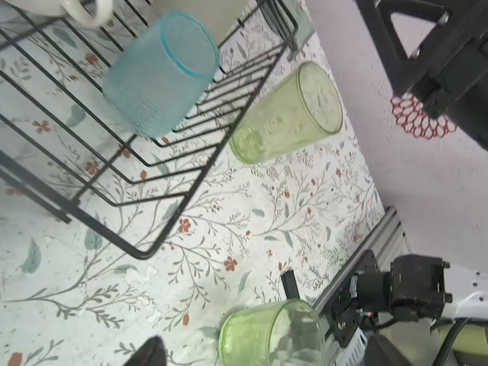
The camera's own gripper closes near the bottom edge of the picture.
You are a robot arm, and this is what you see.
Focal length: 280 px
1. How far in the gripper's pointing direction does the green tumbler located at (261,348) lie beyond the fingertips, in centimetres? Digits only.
10.5
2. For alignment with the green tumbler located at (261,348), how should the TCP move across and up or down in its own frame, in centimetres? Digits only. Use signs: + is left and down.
(+0.6, +14.3)
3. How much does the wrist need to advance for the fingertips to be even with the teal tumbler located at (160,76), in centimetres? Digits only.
17.7
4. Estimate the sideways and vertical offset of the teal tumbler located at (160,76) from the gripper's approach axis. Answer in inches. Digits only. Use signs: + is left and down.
(+3.3, -2.4)
